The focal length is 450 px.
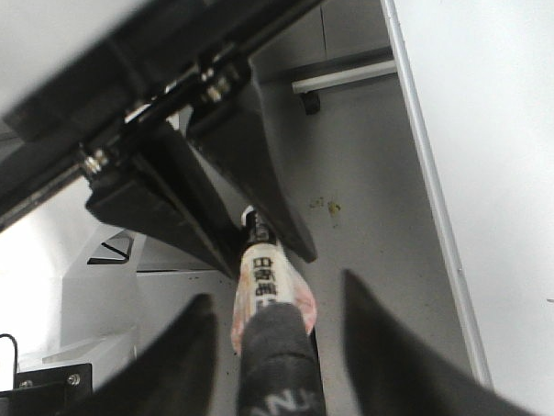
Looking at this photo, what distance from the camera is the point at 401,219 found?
1076mm

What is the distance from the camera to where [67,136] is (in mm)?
124

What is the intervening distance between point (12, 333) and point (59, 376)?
0.473 ft

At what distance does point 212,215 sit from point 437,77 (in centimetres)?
34.5

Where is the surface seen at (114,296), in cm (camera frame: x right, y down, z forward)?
(-19.3, 10.4, 53.7)

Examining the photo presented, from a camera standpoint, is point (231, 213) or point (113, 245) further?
point (113, 245)

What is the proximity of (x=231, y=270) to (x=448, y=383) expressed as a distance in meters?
0.103

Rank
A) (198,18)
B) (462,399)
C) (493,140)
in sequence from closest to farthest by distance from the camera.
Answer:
(462,399) < (198,18) < (493,140)

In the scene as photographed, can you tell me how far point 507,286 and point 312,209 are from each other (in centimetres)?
77.7

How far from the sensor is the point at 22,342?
0.450 metres

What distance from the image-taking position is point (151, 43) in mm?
112

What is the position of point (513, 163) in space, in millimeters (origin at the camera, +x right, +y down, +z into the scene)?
(187, -36, 361)

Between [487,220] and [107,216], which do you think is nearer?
[107,216]

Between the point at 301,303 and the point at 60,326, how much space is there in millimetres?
425

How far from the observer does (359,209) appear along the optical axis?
3.646 ft

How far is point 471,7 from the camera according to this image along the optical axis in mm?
393

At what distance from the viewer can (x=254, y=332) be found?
3.82 inches

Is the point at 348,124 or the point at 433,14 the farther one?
the point at 348,124

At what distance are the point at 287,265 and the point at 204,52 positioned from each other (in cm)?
6.6

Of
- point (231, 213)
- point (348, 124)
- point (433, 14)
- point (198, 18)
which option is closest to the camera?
point (198, 18)

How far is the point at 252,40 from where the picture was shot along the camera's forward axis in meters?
0.122

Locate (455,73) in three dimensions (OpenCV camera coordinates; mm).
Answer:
(161, -122, 410)

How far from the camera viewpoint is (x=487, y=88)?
38.1 cm
